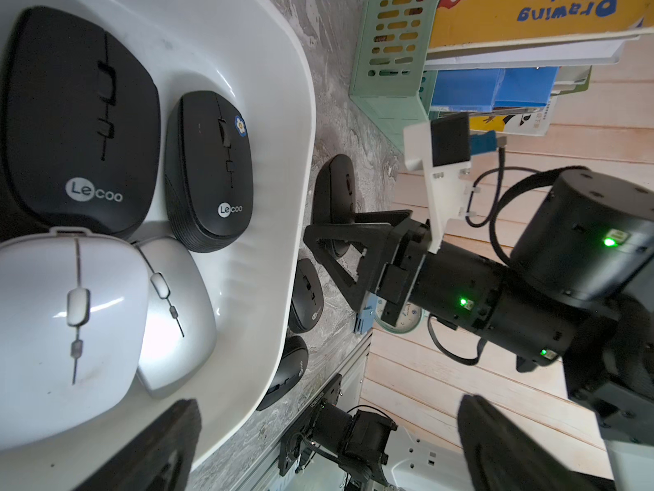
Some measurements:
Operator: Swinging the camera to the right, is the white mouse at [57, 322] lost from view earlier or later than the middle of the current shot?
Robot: Earlier.
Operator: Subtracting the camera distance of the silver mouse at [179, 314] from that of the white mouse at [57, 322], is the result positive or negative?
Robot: Negative.
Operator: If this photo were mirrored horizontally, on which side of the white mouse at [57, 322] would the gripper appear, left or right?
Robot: Left.
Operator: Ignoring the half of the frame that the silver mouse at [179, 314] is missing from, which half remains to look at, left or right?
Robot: Left.
